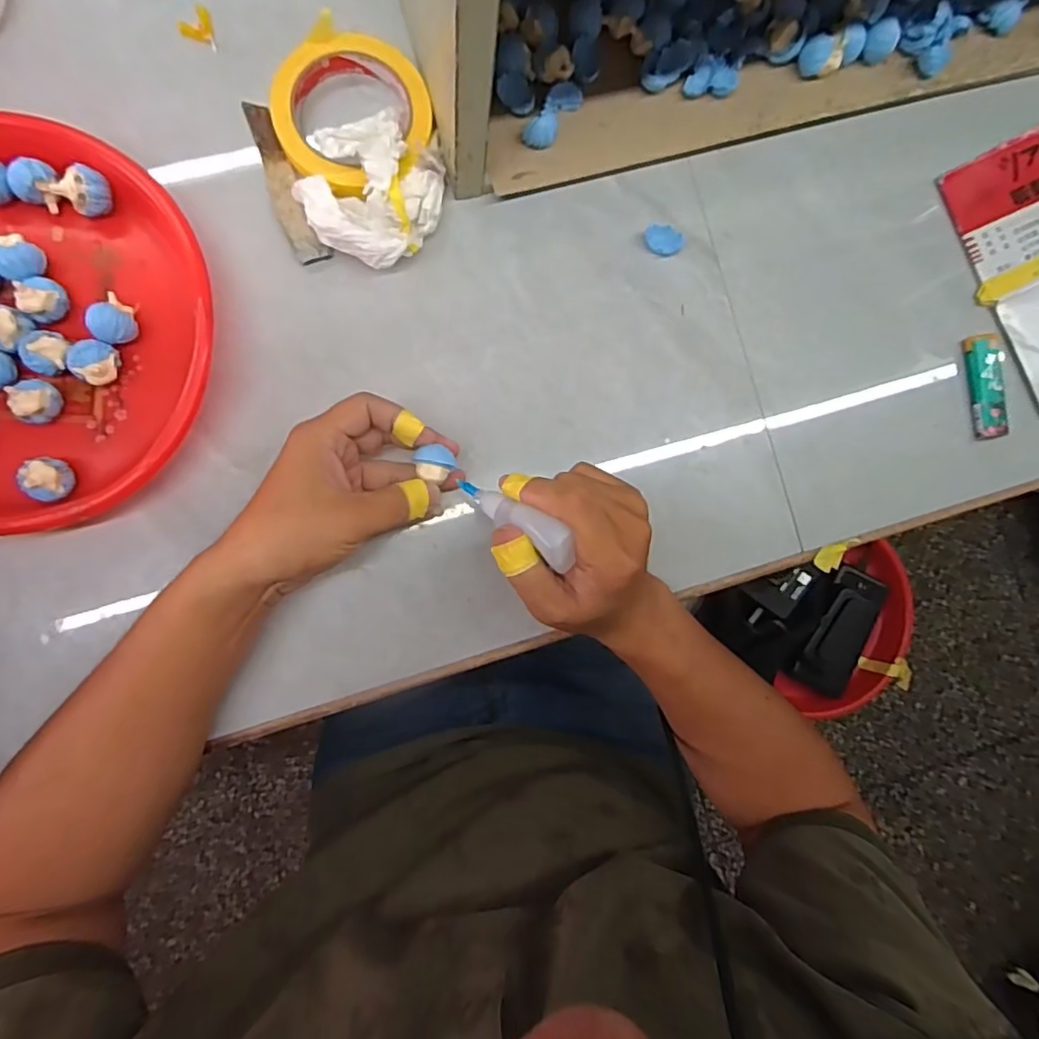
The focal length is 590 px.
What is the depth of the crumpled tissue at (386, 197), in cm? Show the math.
Endpoints: (382, 110), (382, 270)
True span ≈ 10.8 cm
Span in pixels = 270 − 110 = 160 px
Depth = focal length × true span ÷ span in pixels = 590 × 10.8 ÷ 160 = 39.8 cm
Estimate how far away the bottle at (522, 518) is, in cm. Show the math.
Endpoints: (461, 480), (573, 566)
True span ≈ 8.2 cm
Span in pixels = √((573 − 461)² + (566 − 480)²) = 141 px
Depth = focal length × true span ÷ span in pixels = 590 × 8.2 ÷ 141 = 34.3 cm
